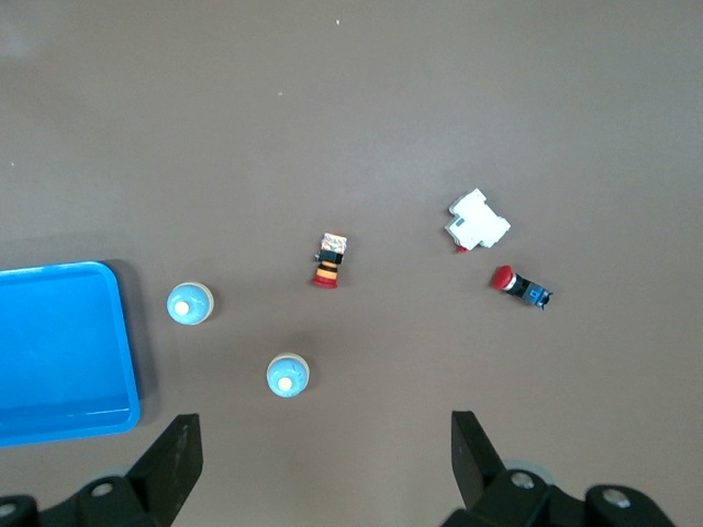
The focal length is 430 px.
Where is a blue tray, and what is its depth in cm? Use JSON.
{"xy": [67, 372], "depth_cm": 65.0}
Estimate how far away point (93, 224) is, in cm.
62.6
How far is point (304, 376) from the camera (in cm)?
62.2
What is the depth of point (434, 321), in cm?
64.6
